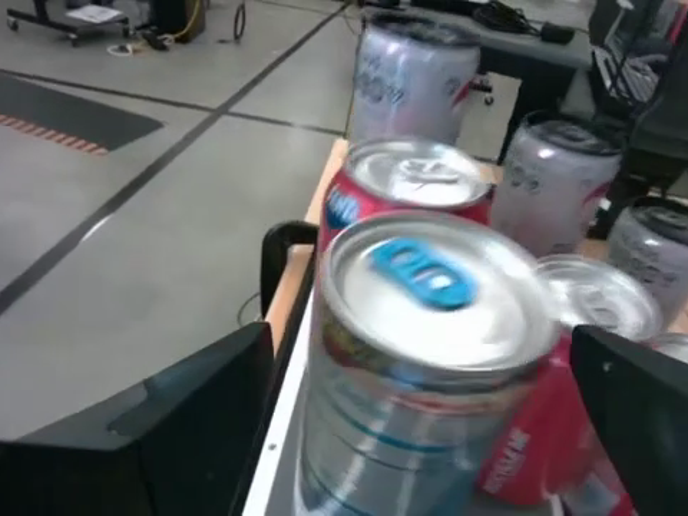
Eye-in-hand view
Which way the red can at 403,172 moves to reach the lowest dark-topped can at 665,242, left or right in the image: right.
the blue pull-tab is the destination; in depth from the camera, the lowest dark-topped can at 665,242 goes closer
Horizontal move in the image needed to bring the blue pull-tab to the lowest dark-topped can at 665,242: right.
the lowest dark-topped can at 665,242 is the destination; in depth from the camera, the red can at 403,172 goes farther
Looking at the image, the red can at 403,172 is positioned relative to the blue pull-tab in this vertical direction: up.
